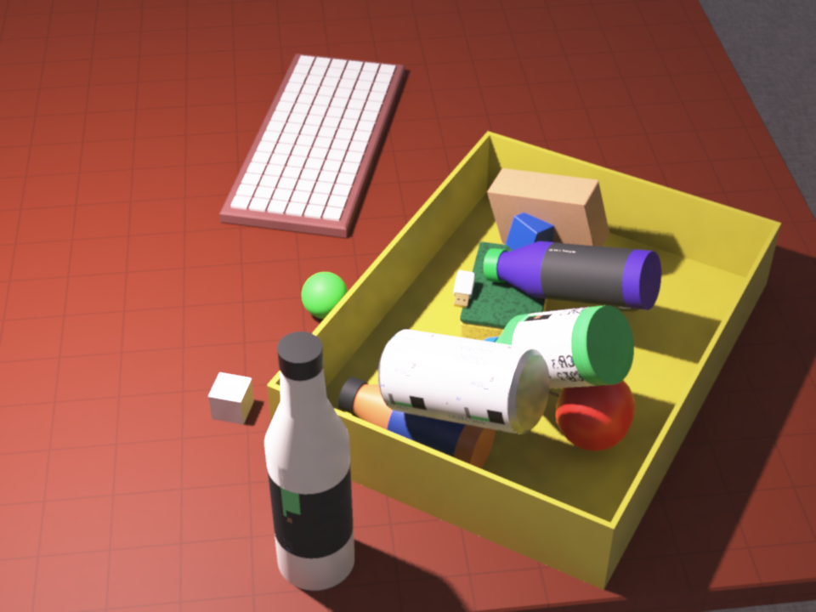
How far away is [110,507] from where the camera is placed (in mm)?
1084

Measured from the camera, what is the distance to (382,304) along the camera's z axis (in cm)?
123.2

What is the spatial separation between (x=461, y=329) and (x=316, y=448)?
1.020 ft

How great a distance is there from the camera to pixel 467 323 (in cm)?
119.9

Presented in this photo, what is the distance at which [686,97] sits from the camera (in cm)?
151.4

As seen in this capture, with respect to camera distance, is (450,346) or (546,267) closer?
(450,346)

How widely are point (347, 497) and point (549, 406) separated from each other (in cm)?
25.4

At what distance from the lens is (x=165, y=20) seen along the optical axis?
5.369 feet

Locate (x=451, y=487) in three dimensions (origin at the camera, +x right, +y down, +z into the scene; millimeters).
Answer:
(34, 141, 1041)

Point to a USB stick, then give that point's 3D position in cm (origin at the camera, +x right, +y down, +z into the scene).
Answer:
(463,288), at (5.0, -1.6, 120.9)

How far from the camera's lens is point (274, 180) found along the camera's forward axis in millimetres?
1374

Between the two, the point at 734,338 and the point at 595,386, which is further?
the point at 734,338

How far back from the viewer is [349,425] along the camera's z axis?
3.471 ft

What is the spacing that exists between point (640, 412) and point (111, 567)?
459 mm

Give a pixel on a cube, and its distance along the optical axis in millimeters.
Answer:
(231,399), 1133 millimeters

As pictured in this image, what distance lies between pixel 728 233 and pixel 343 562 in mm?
501

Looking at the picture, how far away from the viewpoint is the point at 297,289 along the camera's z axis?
50.28 inches

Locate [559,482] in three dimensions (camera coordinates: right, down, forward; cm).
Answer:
(12.4, 14.4, 109.9)

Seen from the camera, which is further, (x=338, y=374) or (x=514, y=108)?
(x=514, y=108)
